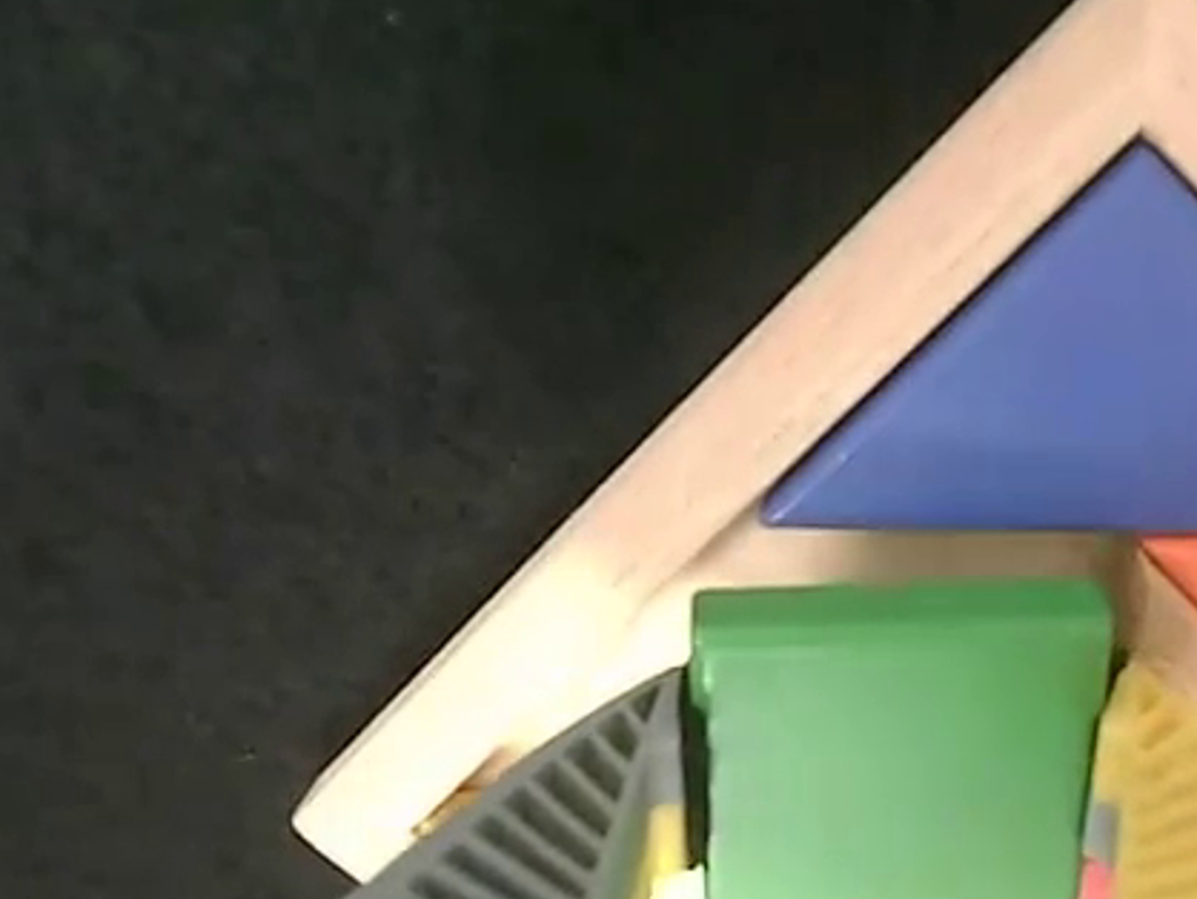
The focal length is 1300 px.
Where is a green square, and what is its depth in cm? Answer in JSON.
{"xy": [897, 731], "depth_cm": 11.4}
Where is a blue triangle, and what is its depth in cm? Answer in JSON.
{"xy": [1126, 379], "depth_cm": 11.5}
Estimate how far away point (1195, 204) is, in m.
0.109
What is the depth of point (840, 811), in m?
0.117
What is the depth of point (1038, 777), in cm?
11.7
